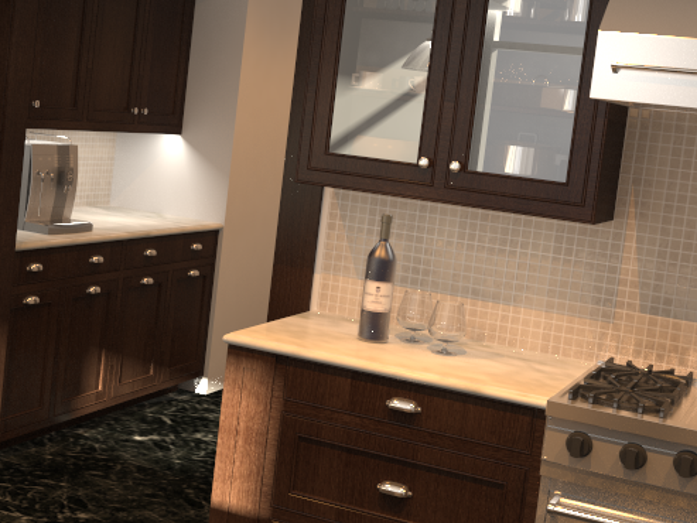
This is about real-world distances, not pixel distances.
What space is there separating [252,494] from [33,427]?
1907 mm

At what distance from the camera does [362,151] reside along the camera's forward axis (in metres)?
3.71

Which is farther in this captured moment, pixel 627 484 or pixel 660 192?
pixel 660 192

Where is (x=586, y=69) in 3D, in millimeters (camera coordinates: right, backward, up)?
(646, -3446, 524)

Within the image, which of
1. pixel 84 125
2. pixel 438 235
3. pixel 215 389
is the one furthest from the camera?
pixel 215 389

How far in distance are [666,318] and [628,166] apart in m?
0.46

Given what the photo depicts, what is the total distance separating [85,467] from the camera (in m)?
5.10

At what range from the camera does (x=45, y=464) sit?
5.07 m

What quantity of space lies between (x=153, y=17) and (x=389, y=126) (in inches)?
108

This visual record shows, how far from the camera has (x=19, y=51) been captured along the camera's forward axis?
4540 millimetres

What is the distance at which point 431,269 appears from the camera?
3966 millimetres

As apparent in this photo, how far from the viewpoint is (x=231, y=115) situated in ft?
21.0

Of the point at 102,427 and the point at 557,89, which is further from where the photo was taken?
the point at 102,427

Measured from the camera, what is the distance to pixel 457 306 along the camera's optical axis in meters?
3.60

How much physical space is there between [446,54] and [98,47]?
2.54 m

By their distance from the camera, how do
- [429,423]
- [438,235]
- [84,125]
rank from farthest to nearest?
[84,125]
[438,235]
[429,423]

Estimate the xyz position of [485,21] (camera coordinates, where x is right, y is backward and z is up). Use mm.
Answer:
(386, -3540, 678)

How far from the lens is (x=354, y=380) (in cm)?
344

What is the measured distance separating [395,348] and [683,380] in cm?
83

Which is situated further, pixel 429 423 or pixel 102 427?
pixel 102 427

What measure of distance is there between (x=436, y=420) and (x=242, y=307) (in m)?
3.55

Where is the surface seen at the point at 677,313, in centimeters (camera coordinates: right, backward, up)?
(95, -370, -15)

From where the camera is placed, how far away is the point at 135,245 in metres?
5.70
